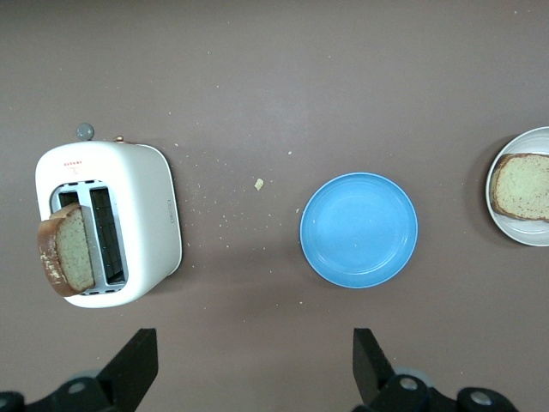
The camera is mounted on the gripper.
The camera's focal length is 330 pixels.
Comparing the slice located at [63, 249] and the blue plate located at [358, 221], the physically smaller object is the slice.
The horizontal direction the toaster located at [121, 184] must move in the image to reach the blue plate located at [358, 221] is right.
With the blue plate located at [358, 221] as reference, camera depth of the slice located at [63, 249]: closer.
